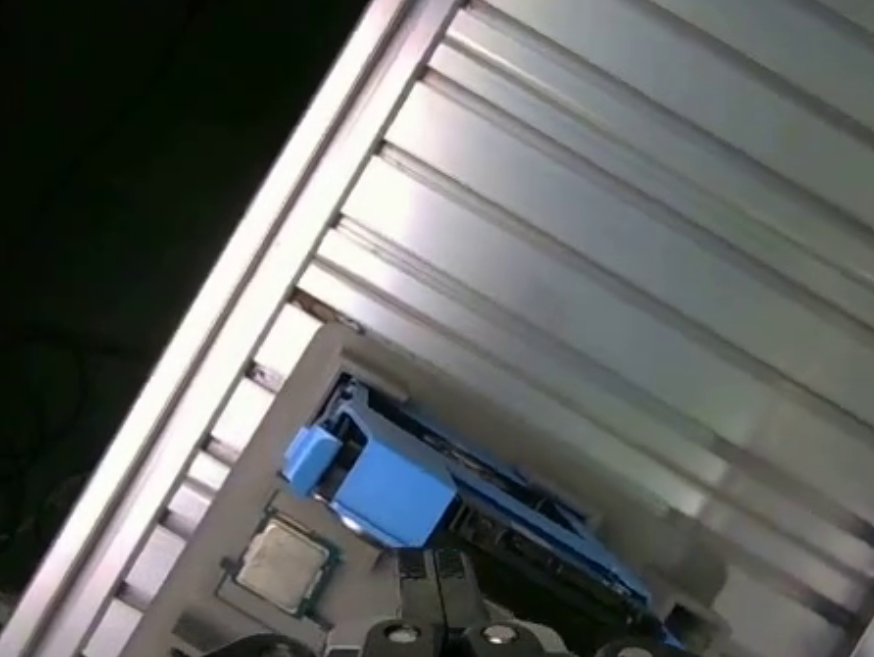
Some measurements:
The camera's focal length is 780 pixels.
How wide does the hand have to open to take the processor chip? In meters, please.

Approximately 0.035m.

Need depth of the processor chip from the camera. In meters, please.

That's 0.338m.

